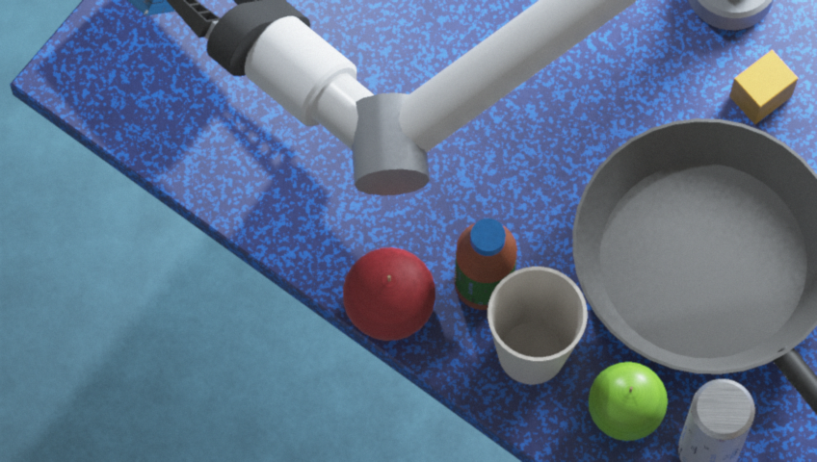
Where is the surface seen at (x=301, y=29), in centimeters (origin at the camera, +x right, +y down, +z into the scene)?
(-9.1, -17.1, 258.8)

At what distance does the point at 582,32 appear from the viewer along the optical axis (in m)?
2.511

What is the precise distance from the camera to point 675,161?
2.758 meters

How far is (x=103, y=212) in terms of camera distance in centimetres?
341.7

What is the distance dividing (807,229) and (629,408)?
0.253 meters

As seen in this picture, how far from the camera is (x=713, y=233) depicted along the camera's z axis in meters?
2.739

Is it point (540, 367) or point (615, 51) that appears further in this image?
point (615, 51)

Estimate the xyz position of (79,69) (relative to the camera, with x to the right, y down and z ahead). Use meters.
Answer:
(-0.302, -0.148, 2.793)

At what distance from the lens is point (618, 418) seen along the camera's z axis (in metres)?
2.627

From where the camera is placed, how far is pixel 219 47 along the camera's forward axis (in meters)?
2.580

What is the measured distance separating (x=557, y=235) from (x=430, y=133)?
0.837 ft

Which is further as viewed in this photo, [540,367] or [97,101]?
[97,101]

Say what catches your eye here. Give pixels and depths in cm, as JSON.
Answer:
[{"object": "cup", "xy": [536, 322], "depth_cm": 270.9}, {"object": "bottle", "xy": [483, 261], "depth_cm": 262.2}]

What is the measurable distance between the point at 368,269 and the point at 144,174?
0.245m

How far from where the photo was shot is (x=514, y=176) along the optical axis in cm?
276.0

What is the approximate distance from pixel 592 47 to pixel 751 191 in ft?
0.656

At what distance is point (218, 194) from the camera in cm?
275.3
